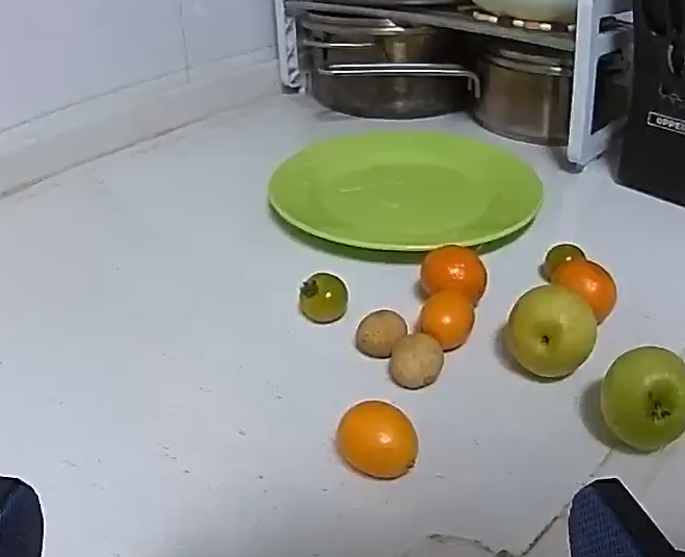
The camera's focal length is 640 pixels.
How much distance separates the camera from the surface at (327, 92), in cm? Roughly 72.6 centimeters.
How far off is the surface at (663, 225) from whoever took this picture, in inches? The surface at (663, 225) sits about 19.2 inches away.
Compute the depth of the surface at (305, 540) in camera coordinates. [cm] Its depth is about 26.0 centimeters.
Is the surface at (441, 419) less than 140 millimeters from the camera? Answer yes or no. no
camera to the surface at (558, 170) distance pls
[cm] Looks like 58.0 centimeters.
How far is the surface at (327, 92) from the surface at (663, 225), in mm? Approximately 409 millimeters.
